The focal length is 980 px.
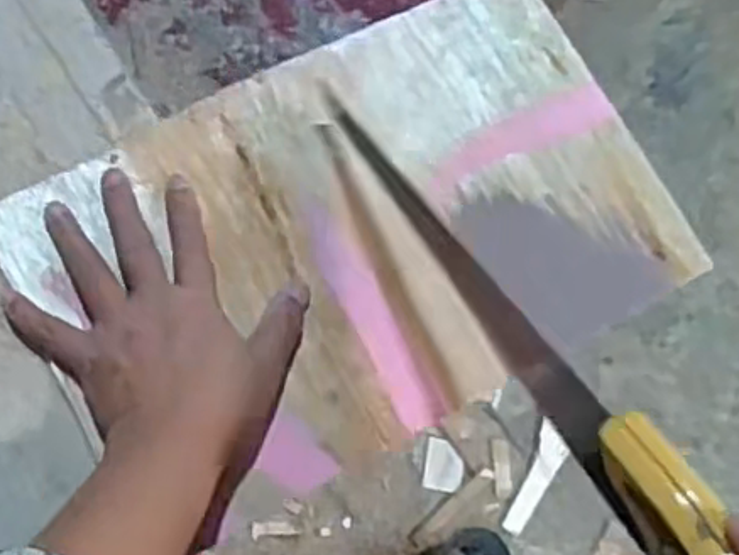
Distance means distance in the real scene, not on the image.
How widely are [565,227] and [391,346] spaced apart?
0.12 m

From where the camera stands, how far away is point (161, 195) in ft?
1.79

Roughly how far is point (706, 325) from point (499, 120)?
0.84 m

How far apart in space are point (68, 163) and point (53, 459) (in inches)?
6.47

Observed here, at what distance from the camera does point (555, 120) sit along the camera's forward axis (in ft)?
1.95

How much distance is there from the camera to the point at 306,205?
22.05 inches

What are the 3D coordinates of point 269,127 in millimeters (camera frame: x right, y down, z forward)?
(-59, -85, 567)

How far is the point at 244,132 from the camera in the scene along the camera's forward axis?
1.848ft

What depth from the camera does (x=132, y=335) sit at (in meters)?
0.49

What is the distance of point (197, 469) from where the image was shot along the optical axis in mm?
438

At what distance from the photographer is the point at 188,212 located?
21.12 inches

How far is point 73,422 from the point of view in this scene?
0.50m

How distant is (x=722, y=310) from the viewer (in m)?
1.34

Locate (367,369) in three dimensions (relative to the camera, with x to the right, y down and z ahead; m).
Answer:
(-0.002, 0.051, 0.536)

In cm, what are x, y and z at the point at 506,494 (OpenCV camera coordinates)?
(16.6, 27.1, 121.9)
